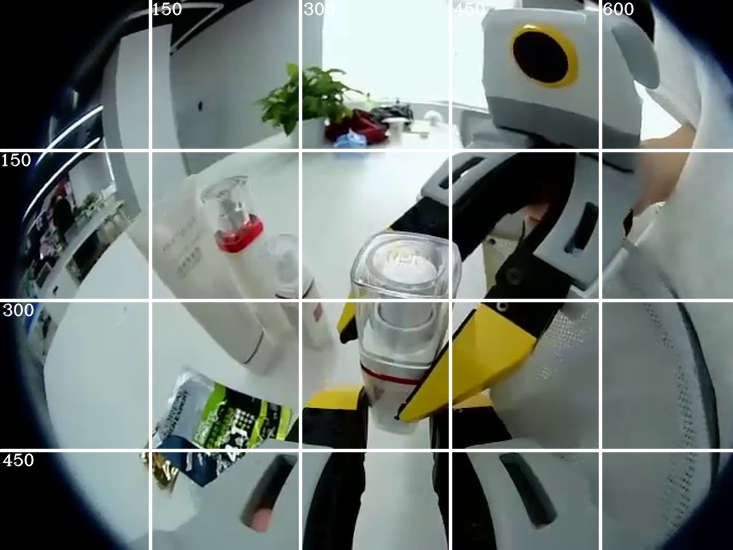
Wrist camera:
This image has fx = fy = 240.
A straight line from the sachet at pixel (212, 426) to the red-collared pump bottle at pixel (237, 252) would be 16.9 cm long.
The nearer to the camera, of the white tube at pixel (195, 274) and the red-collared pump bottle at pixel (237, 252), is the white tube.
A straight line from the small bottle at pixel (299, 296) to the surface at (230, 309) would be 5.7 cm long.
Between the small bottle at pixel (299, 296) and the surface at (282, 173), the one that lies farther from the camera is the surface at (282, 173).
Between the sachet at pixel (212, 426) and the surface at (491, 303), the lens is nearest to the surface at (491, 303).
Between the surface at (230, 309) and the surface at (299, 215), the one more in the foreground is the surface at (230, 309).
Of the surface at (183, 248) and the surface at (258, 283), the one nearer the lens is the surface at (183, 248).
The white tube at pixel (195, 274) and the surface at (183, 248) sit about 1.9 cm from each other.
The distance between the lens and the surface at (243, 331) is 17.0 cm.
